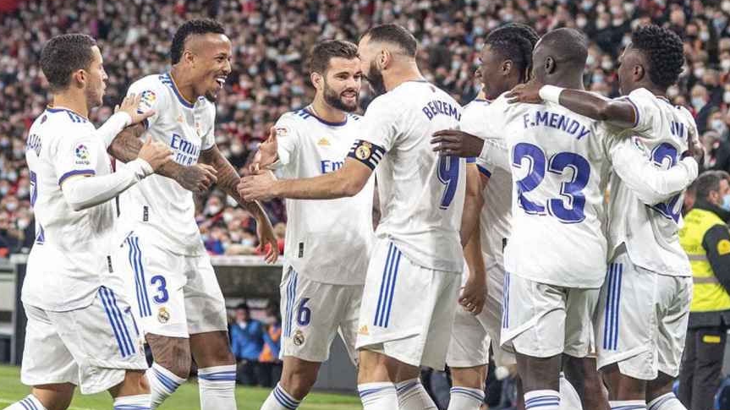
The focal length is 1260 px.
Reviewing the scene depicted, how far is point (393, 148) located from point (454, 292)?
0.81 metres

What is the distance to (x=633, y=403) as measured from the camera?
610cm

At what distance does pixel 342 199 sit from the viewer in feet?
24.0

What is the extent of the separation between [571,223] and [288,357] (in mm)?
2017

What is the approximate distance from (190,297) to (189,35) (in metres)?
1.52

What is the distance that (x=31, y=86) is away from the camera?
31460 mm

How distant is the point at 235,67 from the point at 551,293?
2139cm

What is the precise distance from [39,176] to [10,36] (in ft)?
99.9

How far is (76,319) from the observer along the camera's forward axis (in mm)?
5884

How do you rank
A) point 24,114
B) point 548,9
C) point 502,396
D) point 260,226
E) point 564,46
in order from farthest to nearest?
point 24,114 > point 548,9 > point 502,396 > point 260,226 > point 564,46

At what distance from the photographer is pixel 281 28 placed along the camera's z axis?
27357mm

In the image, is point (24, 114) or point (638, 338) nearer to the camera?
point (638, 338)

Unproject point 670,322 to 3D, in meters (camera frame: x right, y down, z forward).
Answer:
(1.52, 0.58, 6.28)

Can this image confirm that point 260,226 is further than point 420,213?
Yes

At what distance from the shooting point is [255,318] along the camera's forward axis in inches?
616

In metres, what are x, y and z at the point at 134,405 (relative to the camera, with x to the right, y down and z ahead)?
(-1.10, 0.95, 5.99)

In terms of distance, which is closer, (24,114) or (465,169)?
(465,169)

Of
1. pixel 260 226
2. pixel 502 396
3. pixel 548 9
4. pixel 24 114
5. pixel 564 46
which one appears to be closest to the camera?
pixel 564 46

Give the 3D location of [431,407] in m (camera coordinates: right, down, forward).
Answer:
(0.36, 1.10, 6.85)

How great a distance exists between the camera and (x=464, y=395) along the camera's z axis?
7072 millimetres

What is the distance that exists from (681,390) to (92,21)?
2571 cm

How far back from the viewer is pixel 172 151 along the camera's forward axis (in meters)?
6.45

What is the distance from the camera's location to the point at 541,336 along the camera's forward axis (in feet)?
19.5
